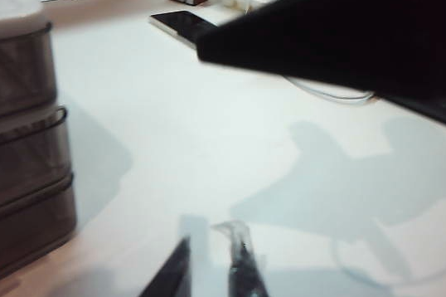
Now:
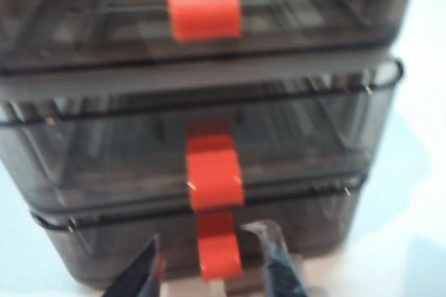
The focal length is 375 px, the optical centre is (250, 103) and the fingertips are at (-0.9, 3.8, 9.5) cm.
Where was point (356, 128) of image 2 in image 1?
[52, 153]
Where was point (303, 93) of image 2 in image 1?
[15, 138]
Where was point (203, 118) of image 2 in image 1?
out of view
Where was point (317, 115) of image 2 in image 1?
[28, 150]
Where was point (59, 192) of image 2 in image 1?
out of view
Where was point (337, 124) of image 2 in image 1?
[43, 153]
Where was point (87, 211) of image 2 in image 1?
out of view
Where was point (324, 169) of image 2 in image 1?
[39, 185]
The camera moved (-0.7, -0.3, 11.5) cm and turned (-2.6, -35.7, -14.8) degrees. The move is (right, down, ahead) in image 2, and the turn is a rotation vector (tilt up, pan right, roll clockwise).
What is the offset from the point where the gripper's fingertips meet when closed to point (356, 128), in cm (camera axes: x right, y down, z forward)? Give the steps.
Match in image 1: (52, 153)
Lens distortion: small
Corrected for the turn = (52, 153) rotated by (2.6, 35.7, 14.8) degrees = (296, 113)
Disparity in x = 296 - 356 = -60 px
Pixels from centre = 296 - 250 = 46 px
Depth = (focal length * move right - pixels from centre * move ahead) / disparity = (375 * (-0.7) - 46 * 11.5) / (-60) = (-262.5 - 529) / (-60) = -791.5 / (-60) = 13.2 cm
Right of the camera = (x - centre x) * depth / focal length = (356 - 250) * 13.2 / 375 = 3.7 cm
Down from the camera = (y - centre y) * depth / focal length = (128 - 103) * 13.2 / 375 = 0.9 cm
From the fingertips = (right, down, depth) - fingertips = (3.7, 0.9, 13.2) - (-0.9, 3.8, 9.5) = (4.6, -2.9, 3.7) cm
Between the fingers? no
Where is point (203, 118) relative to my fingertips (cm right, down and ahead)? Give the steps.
Match in image 1: out of view, so can't triangulate
Estimated depth ≈ 12.9 cm
Right of the camera = (x - centre x) * depth / focal length = (203 - 250) * 12.9 / 375 = -1.6 cm
Down from the camera = (y - centre y) * depth / focal length = (118 - 103) * 12.9 / 375 = 0.5 cm
From the fingertips = (right, down, depth) - fingertips = (-1.6, 0.5, 12.9) - (-0.9, 3.8, 9.5) = (-0.7, -3.3, 3.4) cm
Between the fingers? no
